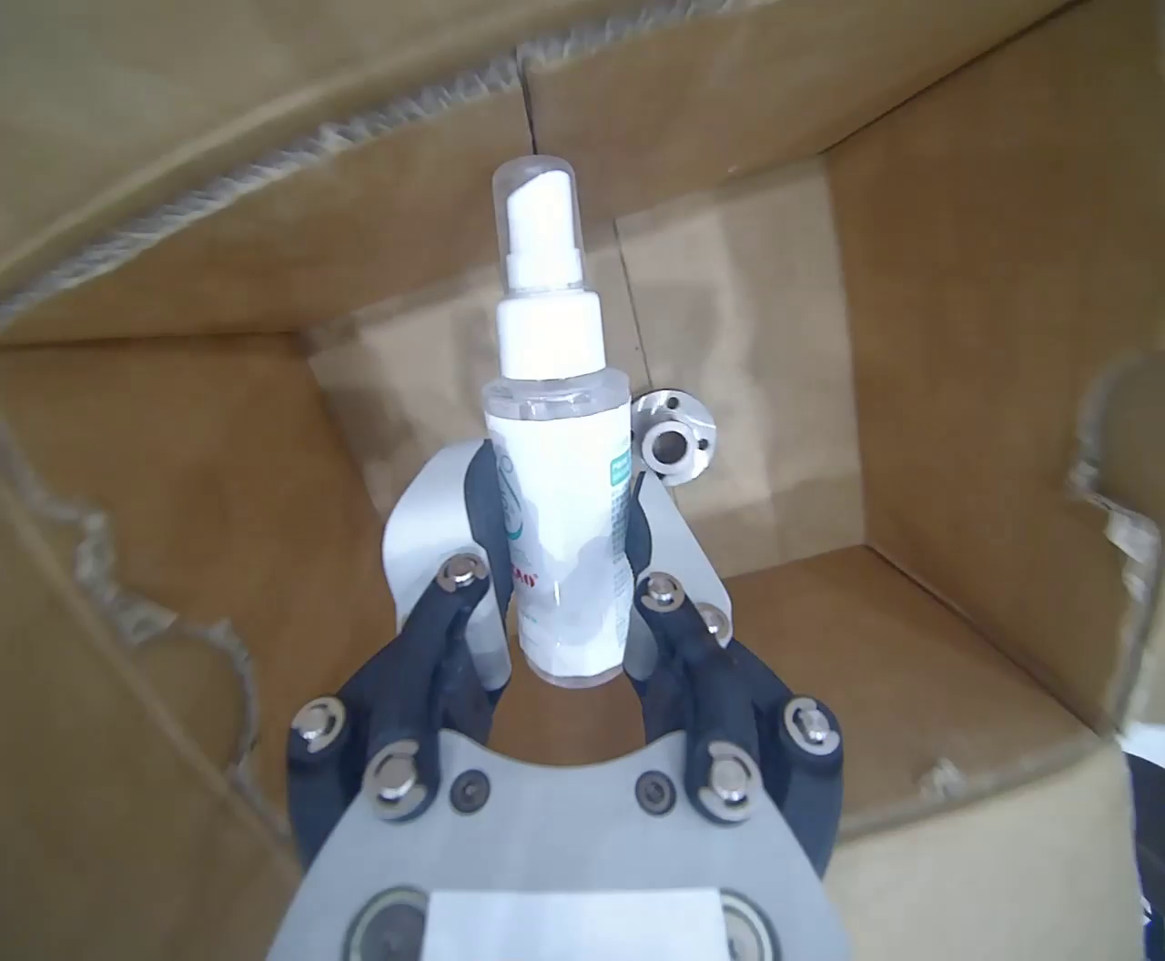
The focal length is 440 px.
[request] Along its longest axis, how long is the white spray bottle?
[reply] 141 mm
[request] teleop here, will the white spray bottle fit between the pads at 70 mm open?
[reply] yep
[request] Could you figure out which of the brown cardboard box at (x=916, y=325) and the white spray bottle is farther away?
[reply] the brown cardboard box
